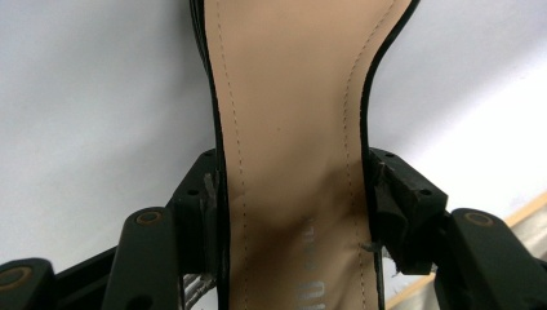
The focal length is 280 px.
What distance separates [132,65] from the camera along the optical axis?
0.360 ft

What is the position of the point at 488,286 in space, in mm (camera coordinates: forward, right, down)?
(47, 36, 22)

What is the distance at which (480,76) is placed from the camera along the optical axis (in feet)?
0.43

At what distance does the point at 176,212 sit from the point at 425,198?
60 millimetres

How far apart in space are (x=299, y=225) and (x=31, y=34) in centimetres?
11.8

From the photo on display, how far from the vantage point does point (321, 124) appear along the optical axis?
0.08m

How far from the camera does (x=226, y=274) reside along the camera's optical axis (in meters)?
0.07

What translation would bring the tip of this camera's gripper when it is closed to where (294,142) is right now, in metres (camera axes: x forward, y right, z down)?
(-0.038, -0.004, -0.011)

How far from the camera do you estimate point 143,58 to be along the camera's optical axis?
0.11 meters

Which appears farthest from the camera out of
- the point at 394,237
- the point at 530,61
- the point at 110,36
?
the point at 530,61

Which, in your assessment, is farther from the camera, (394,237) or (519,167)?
(519,167)

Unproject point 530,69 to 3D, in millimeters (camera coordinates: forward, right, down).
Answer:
(134, 124, -42)

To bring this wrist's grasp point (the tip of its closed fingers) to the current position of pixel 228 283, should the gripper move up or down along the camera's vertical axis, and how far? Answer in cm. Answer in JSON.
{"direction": "down", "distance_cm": 2.6}

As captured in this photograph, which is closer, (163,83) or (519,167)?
(163,83)

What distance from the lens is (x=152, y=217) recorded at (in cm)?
6.5

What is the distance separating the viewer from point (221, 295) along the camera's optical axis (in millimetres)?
75

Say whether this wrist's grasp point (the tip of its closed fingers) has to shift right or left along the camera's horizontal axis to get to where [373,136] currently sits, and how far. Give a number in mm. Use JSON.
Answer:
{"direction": "right", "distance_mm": 37}

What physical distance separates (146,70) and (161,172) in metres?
0.04

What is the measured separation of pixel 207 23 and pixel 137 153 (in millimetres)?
68

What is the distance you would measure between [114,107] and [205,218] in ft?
0.24

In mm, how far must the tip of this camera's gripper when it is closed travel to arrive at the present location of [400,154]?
58

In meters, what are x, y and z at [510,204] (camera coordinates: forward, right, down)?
(0.154, 0.131, 0.027)

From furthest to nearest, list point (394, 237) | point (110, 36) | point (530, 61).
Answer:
point (530, 61) → point (110, 36) → point (394, 237)

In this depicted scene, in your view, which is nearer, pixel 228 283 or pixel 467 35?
pixel 228 283

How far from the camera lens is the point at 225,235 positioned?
0.244 ft

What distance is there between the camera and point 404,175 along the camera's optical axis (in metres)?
0.08

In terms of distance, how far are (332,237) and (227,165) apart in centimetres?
3.4
